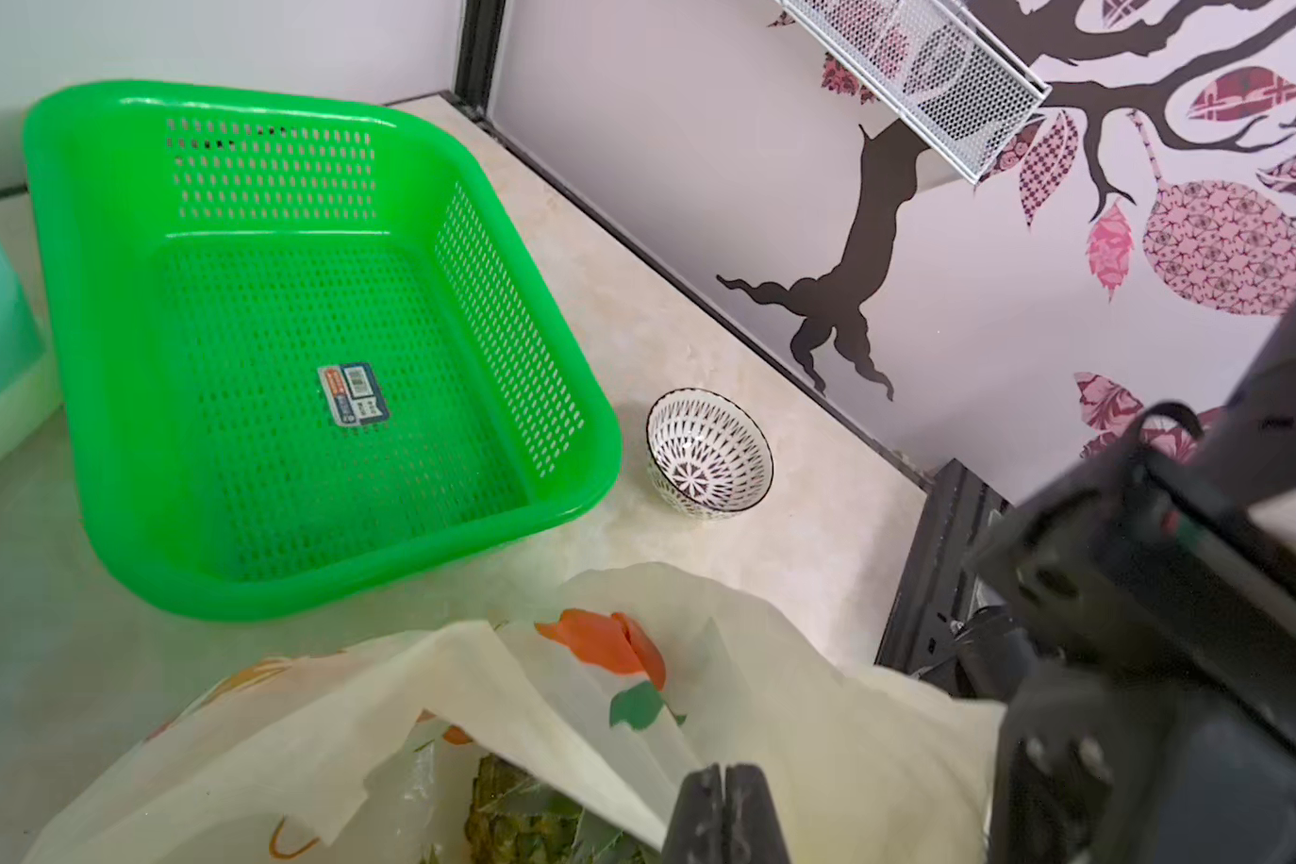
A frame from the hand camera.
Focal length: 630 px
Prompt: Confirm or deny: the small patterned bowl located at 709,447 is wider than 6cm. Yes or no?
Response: Yes.

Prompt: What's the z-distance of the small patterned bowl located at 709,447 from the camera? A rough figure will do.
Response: Maybe 22in.

